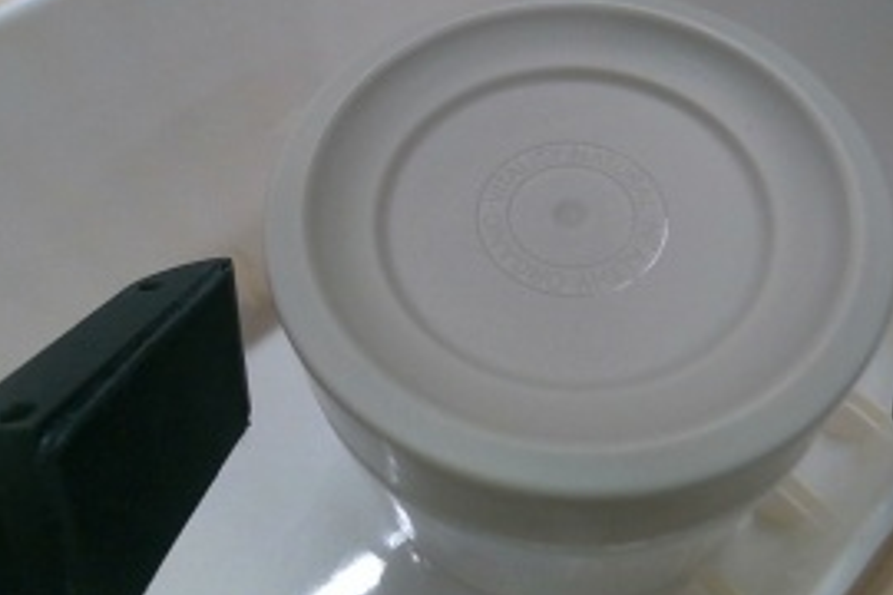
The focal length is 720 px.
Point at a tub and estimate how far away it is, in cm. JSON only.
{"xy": [580, 282], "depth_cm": 8.9}
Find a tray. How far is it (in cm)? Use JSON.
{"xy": [57, 130], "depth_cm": 12.6}
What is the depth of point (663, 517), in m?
0.076
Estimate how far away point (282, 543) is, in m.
0.154
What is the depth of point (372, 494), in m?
0.159
